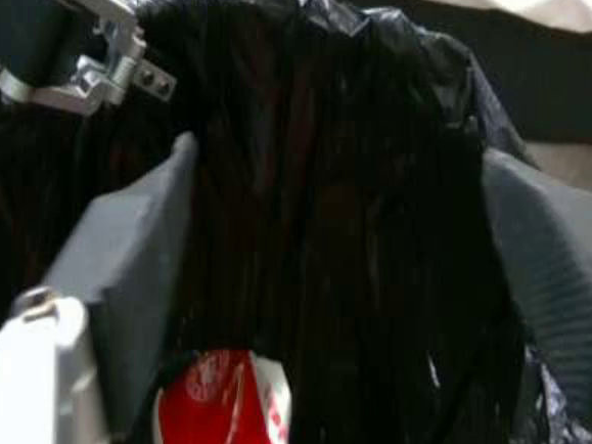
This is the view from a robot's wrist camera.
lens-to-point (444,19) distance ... 23 inches
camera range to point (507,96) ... 26 inches
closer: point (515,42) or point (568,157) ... Point (515,42)
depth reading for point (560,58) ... 26 inches
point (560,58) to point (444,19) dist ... 8 inches
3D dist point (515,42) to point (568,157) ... 8 inches
